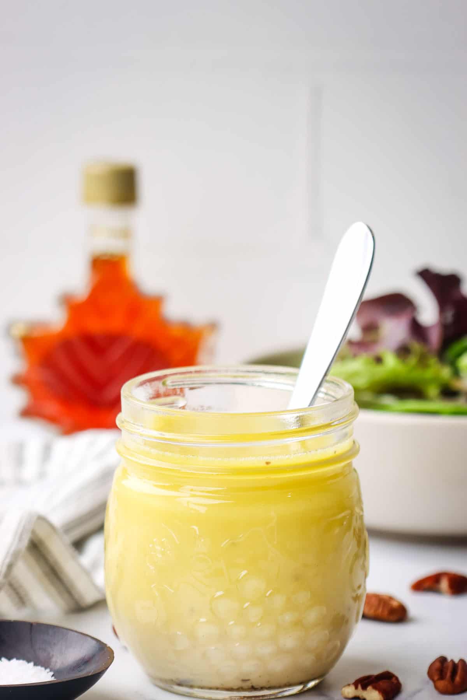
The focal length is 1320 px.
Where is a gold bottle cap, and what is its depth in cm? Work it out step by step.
Location: (109, 183)
Edge pixels: (83, 182), (135, 184)
Apparent size = √((135 − 83)² + (184 − 182)²) = 52 px
True size ≈ 2.9 cm
Distance from the camera = focal length × true size ÷ apparent size = 1320 × 2.9 ÷ 52 = 73.6 cm
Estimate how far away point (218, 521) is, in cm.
40.7
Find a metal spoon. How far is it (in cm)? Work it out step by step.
Location: (334, 311)
Edge pixels: (299, 407), (366, 225)
Apparent size = √((366 − 299)² + (407 − 225)²) = 194 px
True size ≈ 6.3 cm
Distance from the camera = focal length × true size ÷ apparent size = 1320 × 6.3 ÷ 194 = 42.9 cm
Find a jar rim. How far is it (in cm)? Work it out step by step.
Location: (228, 421)
Edge pixels: (123, 400), (352, 400)
Apparent size = 352 − 123 = 229 px
True size ≈ 7.6 cm
Distance from the camera = focal length × true size ÷ apparent size = 1320 × 7.6 ÷ 229 = 43.8 cm
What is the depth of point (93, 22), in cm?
82.9
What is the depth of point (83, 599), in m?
0.477
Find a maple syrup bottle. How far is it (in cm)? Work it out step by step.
Location: (104, 322)
Edge pixels: (78, 430), (133, 167)
Apparent size = √((133 − 78)² + (430 − 167)²) = 269 px
True size ≈ 14.6 cm
Distance from the camera = focal length × true size ÷ apparent size = 1320 × 14.6 ÷ 269 = 71.6 cm
